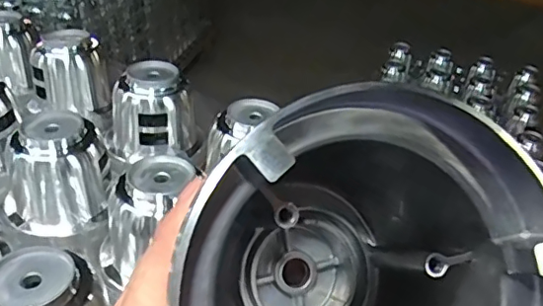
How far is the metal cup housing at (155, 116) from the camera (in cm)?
49.9
